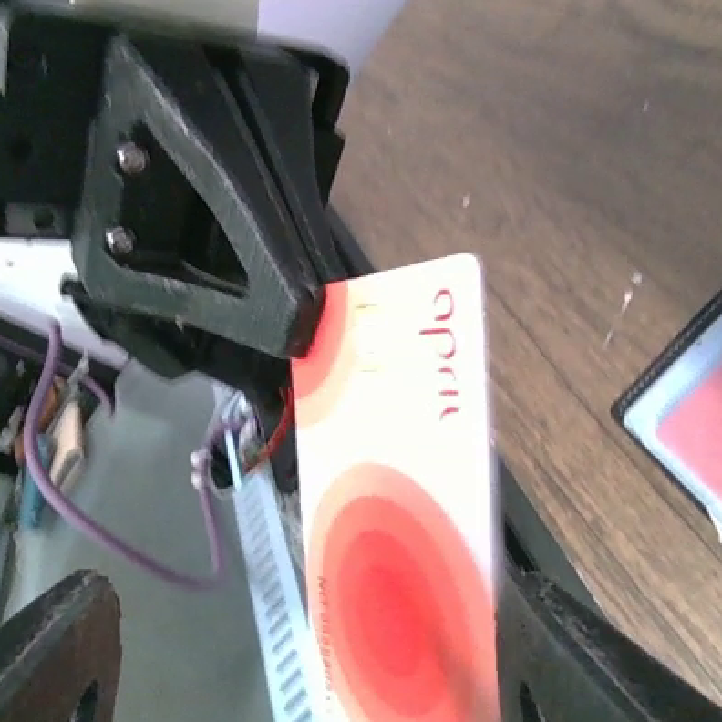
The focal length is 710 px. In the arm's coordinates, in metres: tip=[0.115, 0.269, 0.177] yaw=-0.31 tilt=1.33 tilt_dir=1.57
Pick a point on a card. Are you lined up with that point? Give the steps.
Card: pixel (392, 389)
Where the gripper would land if lowered vertically: (453, 662)
Gap right in the picture ≈ 0.012 m (measured parallel to the ground, though from here the point appears left of the landing spot)
Gap up in the picture ≈ 0.037 m
Picture right, in the arm's axes = (cos(yaw), sin(yaw)) = (cos(-0.31), sin(-0.31)) = (0.952, -0.305)
Picture up, in the arm's axes = (-sin(yaw), cos(yaw)) = (0.305, 0.952)
Move = gap right × picture right + gap up × picture up = 0.012 × (0.952, -0.305) + 0.037 × (0.305, 0.952) = (0.023, 0.032) m
Target = tip + move = (0.115, 0.269) + (0.023, 0.032) = (0.138, 0.301) m
Distance to move = √(0.023² + 0.032²) = 0.039 m
Lined up (within 0.02 m)? 0.039 ≥ 0.02, so no
